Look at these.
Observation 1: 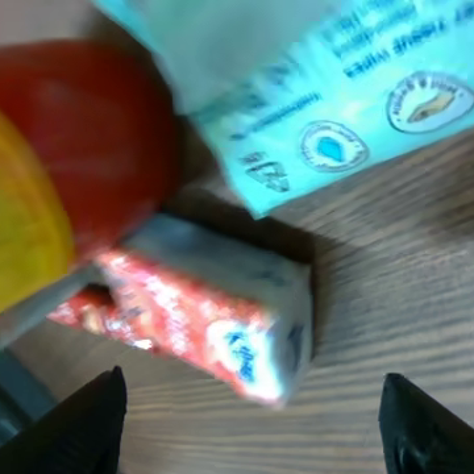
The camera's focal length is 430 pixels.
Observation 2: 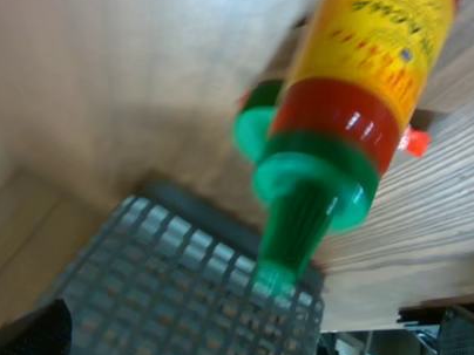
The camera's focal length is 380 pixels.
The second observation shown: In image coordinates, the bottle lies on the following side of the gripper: right.
